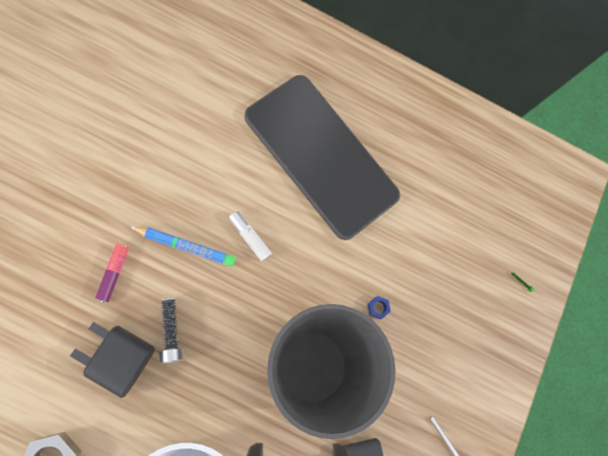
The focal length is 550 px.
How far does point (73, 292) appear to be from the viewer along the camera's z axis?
0.415 metres

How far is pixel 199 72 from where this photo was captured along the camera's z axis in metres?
0.470

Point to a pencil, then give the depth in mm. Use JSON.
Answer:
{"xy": [186, 245], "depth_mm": 428}

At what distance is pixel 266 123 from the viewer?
461 mm

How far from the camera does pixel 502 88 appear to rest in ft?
2.730

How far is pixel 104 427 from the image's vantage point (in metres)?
0.398

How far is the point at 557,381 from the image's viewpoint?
1304mm

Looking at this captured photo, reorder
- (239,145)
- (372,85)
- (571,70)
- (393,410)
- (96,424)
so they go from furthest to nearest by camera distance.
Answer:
(571,70) > (372,85) > (239,145) > (393,410) > (96,424)

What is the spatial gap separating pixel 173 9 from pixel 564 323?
3.994 ft

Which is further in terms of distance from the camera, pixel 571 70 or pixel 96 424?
pixel 571 70

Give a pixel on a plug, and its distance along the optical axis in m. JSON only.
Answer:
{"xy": [115, 359], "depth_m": 0.388}

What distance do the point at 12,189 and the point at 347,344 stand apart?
28.3 cm

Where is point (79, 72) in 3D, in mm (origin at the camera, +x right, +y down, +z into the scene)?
(-186, -128, 454)

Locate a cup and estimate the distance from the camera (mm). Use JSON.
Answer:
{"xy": [331, 371], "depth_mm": 428}

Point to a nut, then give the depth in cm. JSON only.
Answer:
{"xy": [385, 305], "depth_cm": 44.4}

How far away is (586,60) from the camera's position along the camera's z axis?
70.9cm

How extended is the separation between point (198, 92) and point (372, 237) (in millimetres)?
192

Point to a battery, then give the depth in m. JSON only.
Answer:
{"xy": [250, 236], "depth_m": 0.435}

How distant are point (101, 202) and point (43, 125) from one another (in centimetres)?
7.9

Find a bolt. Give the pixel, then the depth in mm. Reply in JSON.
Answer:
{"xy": [170, 333], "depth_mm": 407}

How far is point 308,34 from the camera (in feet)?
1.624

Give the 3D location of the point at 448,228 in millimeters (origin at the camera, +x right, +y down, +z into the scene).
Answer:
(125, 0, 474)

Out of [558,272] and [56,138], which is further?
[558,272]
